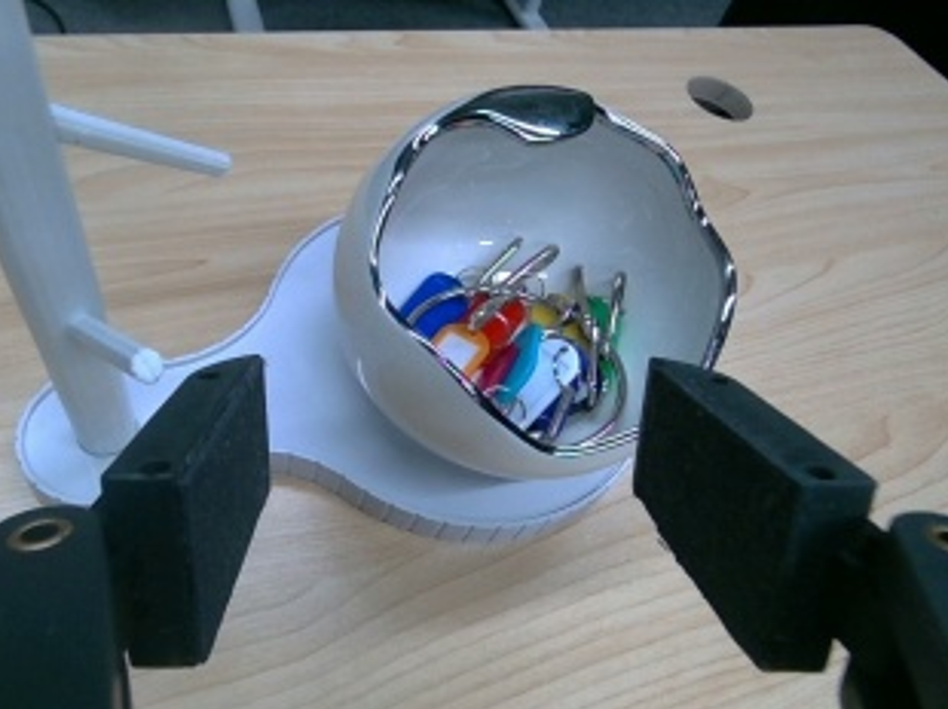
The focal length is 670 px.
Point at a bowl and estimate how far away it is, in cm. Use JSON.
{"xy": [527, 178], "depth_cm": 26.6}
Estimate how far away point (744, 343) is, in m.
0.333
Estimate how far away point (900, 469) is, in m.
0.306
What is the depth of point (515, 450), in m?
0.195
